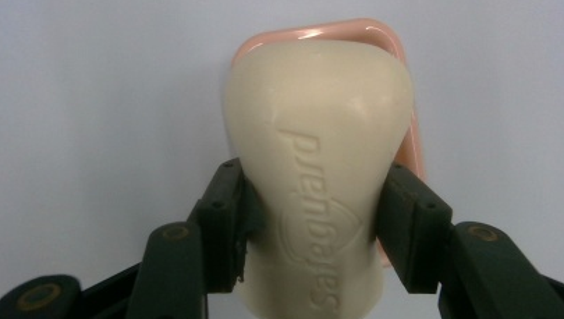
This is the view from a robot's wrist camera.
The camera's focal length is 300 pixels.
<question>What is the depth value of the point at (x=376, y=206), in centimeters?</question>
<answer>8.7 centimeters.</answer>
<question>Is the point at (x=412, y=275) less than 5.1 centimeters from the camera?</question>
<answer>No.</answer>
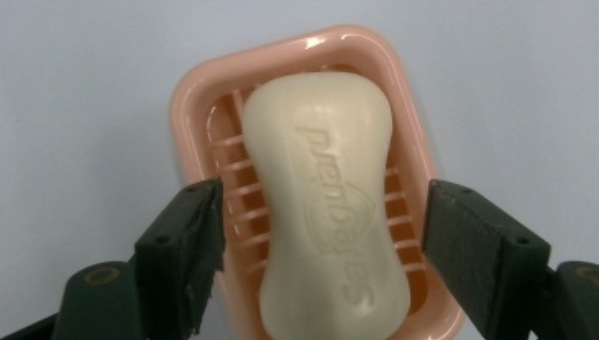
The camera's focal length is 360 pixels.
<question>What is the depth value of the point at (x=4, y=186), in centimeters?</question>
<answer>14.3 centimeters.</answer>
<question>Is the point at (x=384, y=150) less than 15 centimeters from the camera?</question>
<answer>Yes.</answer>
